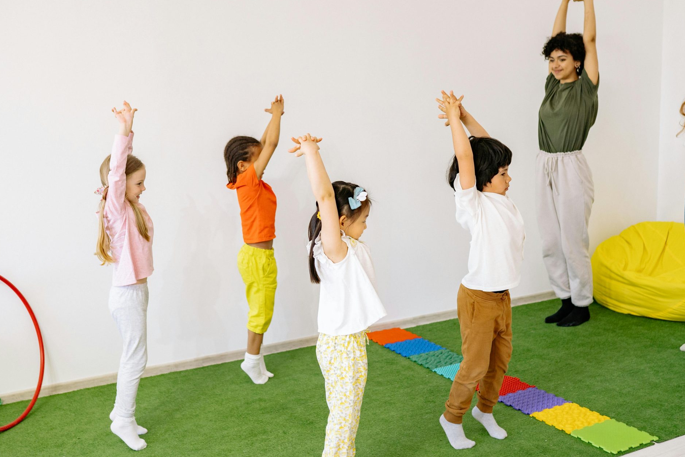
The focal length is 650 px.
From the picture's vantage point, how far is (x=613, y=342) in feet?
11.6

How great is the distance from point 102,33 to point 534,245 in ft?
9.76

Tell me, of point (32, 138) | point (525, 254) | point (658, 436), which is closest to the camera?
point (658, 436)

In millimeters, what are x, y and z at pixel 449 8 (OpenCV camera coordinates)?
(659, -1358, 4010)

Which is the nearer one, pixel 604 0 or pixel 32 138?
pixel 32 138

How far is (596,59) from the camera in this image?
363 centimetres

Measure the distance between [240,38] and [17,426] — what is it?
2.14 metres

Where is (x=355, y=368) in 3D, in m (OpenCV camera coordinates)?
(0.04, 0.43, 2.03)

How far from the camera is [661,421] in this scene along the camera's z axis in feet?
8.43

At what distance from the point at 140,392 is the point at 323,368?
4.97 ft

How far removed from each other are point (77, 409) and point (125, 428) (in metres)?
0.51

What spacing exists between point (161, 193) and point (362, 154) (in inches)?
46.4

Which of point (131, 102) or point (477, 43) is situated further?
point (477, 43)

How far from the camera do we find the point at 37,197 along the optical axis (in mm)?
3153

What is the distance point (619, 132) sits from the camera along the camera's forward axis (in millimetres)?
4615

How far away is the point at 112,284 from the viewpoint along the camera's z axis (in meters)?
2.64

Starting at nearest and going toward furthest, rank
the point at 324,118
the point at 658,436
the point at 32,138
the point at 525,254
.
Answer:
the point at 658,436
the point at 32,138
the point at 324,118
the point at 525,254

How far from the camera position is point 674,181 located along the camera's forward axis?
186 inches

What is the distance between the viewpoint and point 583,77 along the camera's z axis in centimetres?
365

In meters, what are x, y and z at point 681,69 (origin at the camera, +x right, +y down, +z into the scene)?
(2.41, -1.13, 4.59)

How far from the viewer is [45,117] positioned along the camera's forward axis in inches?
123

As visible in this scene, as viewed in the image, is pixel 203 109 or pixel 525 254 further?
pixel 525 254

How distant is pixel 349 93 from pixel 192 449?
2.13 metres
